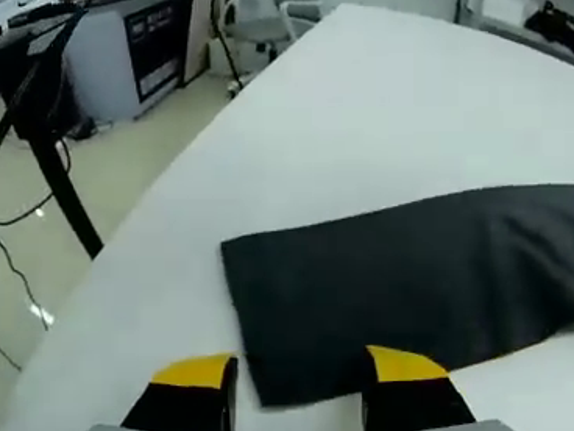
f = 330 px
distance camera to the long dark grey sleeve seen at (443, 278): 6 inches
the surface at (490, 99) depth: 13 inches
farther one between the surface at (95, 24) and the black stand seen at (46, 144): the surface at (95, 24)
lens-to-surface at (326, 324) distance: 5 inches
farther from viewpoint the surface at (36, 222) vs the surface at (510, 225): the surface at (36, 222)
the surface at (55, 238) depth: 47 inches
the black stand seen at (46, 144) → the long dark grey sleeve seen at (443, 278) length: 17 inches
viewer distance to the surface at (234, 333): 5 inches
